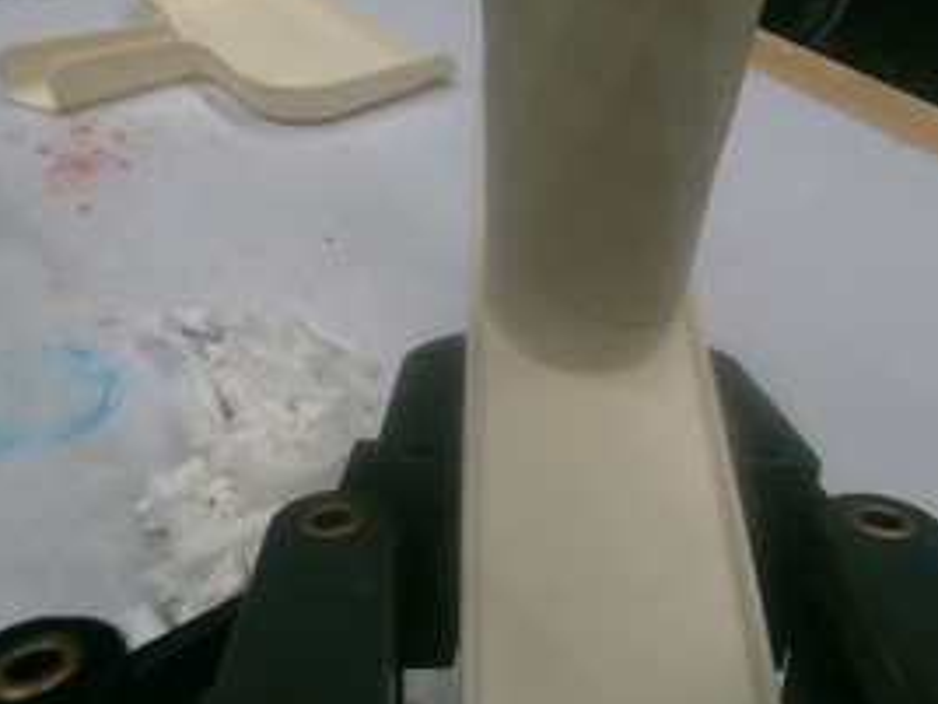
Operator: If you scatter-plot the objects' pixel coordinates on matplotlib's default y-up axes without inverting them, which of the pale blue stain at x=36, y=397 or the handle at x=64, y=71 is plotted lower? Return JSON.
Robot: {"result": "the handle"}
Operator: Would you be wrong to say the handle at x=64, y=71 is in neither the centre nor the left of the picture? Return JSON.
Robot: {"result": "yes"}
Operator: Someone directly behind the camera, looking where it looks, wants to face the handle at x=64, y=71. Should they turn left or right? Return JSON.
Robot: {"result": "left"}
